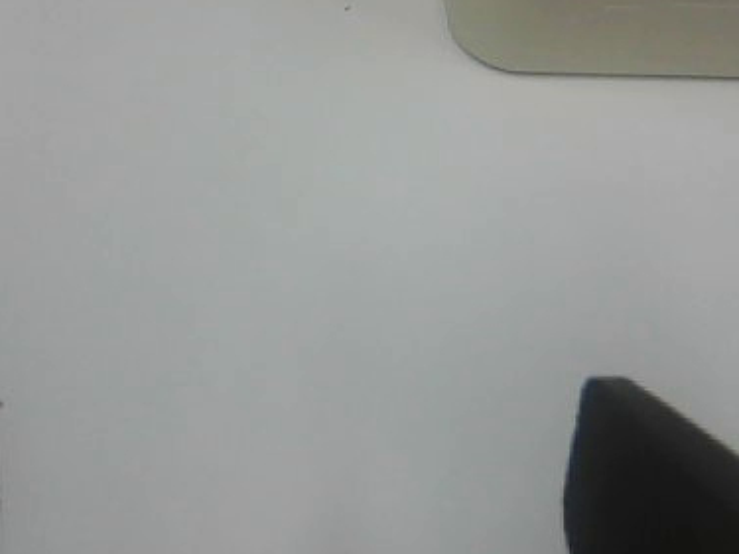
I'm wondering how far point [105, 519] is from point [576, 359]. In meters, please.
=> 0.177 m
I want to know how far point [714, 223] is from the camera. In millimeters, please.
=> 417 mm
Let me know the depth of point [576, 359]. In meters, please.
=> 0.378 m
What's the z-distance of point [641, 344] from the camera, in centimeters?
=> 38.5 cm
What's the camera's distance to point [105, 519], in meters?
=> 0.324 m
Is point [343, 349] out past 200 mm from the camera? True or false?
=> True
